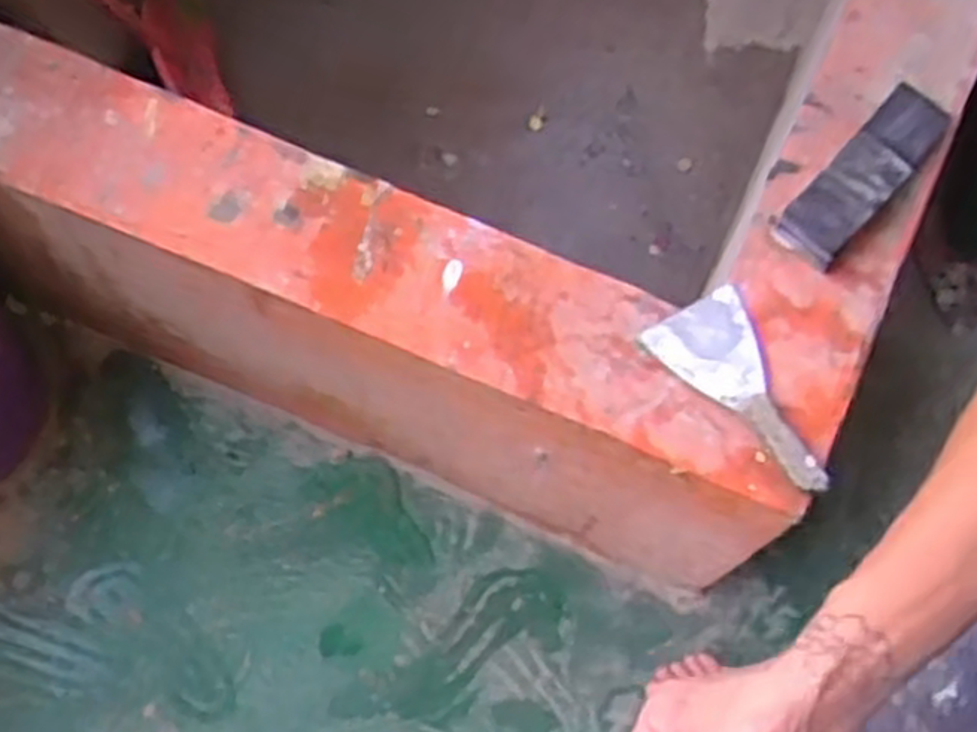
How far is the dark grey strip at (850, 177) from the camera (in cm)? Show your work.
Edge pixels: (932, 101), (796, 252)
Actual size parallel to the image plane ≈ 20.7 cm
Size in the image = √((932 - 796)² + (252 - 101)²) = 203 px
Focal length ≈ 1080 px
Depth = focal length · actual size / size in the image = 1080 · 20.7 / 203 = 110.1 cm
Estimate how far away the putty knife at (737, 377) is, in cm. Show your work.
Edge pixels: (699, 299), (813, 495)
Actual size parallel to the image plane ≈ 22.2 cm
Size in the image = √((813 - 699)² + (495 - 299)²) = 227 px
Depth = focal length · actual size / size in the image = 1080 · 22.2 / 227 = 105.6 cm
